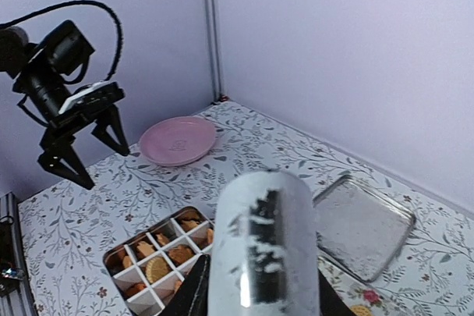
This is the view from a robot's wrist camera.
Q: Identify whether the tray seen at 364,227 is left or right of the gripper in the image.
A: Right
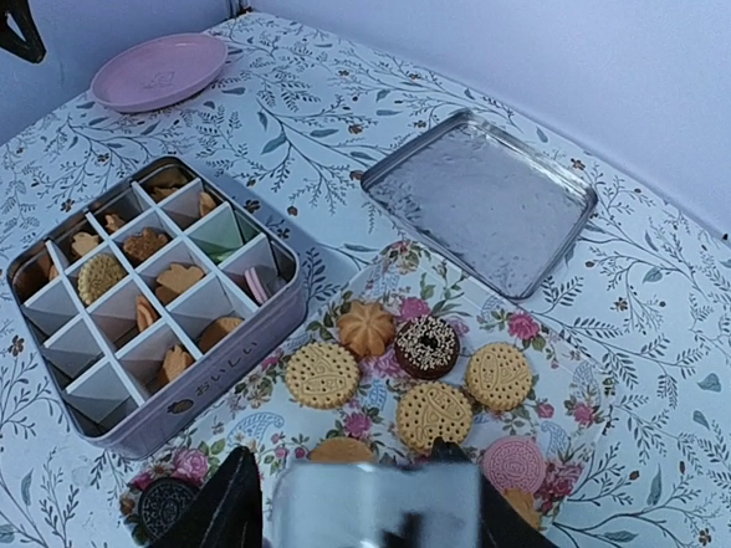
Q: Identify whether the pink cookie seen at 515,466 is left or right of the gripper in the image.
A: Right
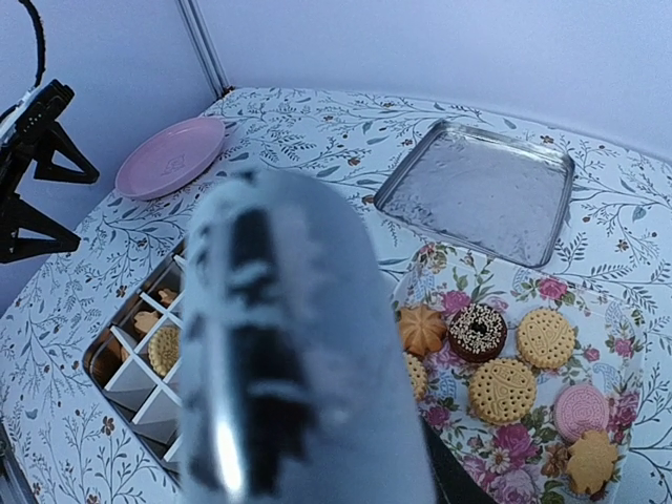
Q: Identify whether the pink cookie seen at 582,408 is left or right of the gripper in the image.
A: Right
